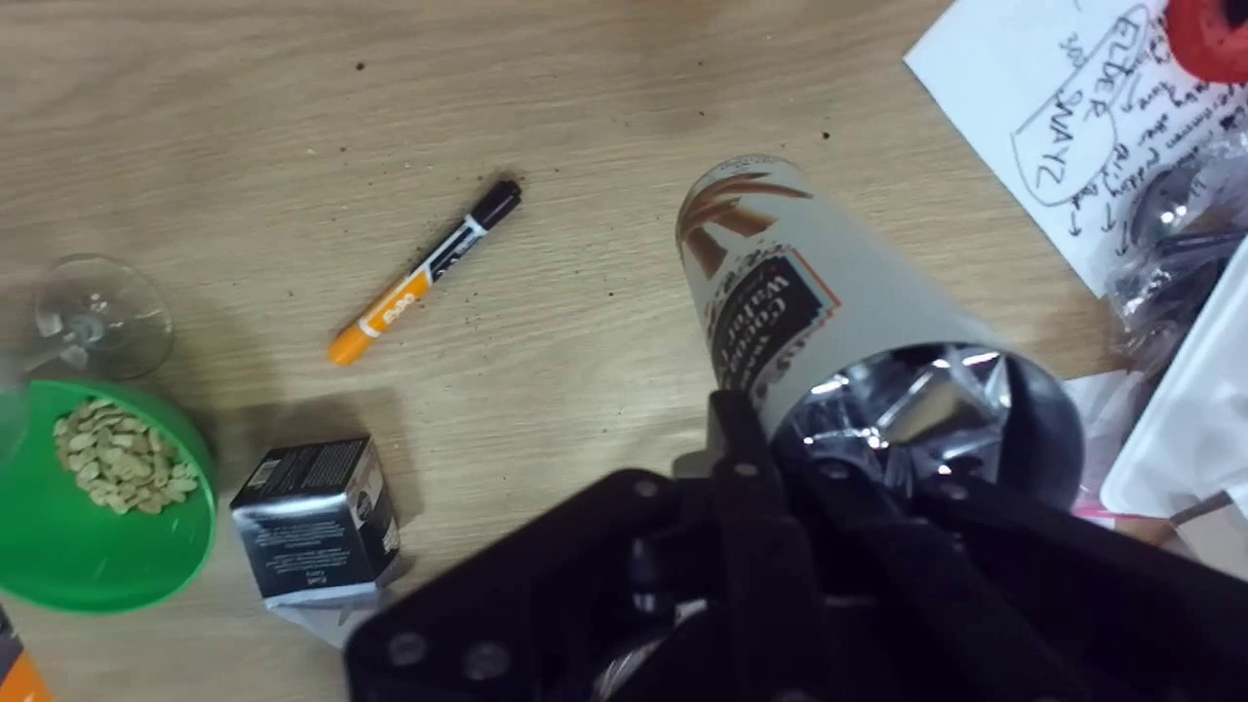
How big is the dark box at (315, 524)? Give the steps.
Actual size: about 9.8 cm
Edges: (298, 446), (332, 599)
Size in the image = sqrt((332 - 298)^2 + (599 - 446)^2) = 157 px
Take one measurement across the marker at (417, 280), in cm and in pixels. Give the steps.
Actual size: about 15.5 cm
Edges: (334, 361), (516, 184)
Size in the image = sqrt((516 - 334)^2 + (361 - 184)^2) = 254 px
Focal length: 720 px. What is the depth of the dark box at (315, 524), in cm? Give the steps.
Depth = focal length * actual size / size in the image = 720 * 9.8 / 157 = 44.9 cm
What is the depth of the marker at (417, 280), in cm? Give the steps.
Depth = focal length * actual size / size in the image = 720 * 15.5 / 254 = 43.9 cm
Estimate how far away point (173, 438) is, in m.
0.393
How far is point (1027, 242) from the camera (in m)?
0.449
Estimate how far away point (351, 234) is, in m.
0.421
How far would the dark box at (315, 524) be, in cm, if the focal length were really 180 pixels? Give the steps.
Depth = focal length * actual size / size in the image = 180 * 9.8 / 157 = 11.2 cm
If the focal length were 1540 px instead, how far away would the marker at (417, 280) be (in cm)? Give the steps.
Depth = focal length * actual size / size in the image = 1540 * 15.5 / 254 = 94.0 cm
